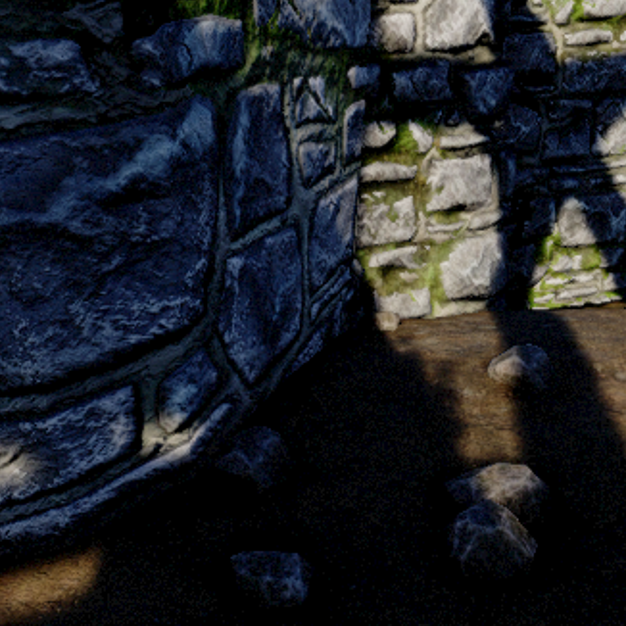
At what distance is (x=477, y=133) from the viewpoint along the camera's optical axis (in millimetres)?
4702

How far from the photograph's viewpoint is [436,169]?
4581 mm

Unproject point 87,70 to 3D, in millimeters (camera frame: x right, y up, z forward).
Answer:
(-620, 659, 1665)

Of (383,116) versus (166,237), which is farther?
(383,116)

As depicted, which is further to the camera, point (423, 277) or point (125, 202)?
point (423, 277)

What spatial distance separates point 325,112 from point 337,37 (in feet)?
1.23

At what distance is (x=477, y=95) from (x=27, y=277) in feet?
12.5

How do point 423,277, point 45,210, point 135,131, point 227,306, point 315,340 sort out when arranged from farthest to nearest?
point 423,277 → point 315,340 → point 227,306 → point 135,131 → point 45,210

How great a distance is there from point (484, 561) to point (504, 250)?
11.9 ft

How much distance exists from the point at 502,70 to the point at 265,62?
287 centimetres

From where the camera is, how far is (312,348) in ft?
12.3

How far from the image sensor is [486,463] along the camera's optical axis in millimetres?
2558

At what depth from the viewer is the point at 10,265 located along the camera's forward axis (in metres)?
1.67

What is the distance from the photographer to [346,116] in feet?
11.8

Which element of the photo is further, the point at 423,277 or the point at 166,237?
the point at 423,277

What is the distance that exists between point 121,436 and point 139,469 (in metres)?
0.19

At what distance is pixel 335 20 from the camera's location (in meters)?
3.15

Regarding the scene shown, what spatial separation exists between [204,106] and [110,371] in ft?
3.13

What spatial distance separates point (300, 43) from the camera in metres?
2.79

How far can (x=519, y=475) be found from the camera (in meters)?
2.27

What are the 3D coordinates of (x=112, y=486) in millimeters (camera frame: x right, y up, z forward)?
(-741, -638, 2184)

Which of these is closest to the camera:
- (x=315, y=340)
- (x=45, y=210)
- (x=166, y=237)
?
(x=45, y=210)

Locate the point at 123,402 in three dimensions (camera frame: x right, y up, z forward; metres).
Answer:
(-0.67, -0.31, 2.11)
